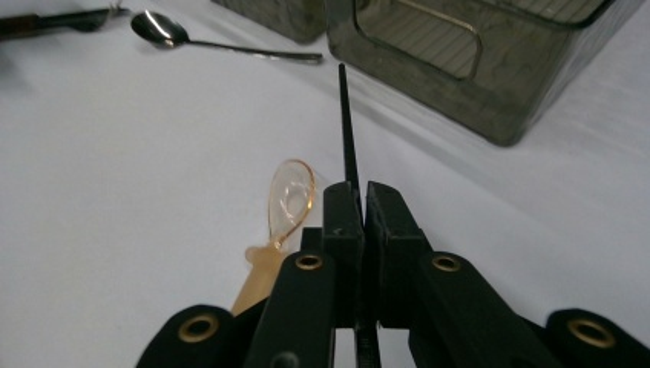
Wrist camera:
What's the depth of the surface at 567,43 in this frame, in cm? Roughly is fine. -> 14 centimetres
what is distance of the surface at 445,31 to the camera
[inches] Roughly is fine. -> 10 inches
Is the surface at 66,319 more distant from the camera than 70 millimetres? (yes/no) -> yes
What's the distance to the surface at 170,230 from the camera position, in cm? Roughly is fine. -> 19 centimetres
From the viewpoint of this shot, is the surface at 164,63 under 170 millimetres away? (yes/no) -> no
